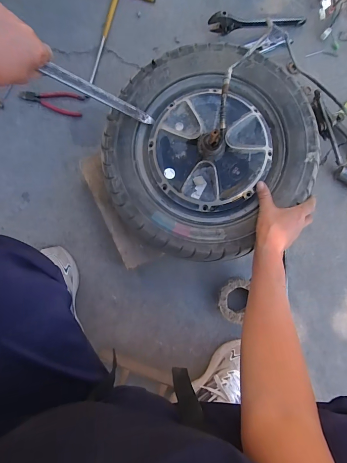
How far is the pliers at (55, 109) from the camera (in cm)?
66.7
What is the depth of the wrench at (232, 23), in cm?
65.6
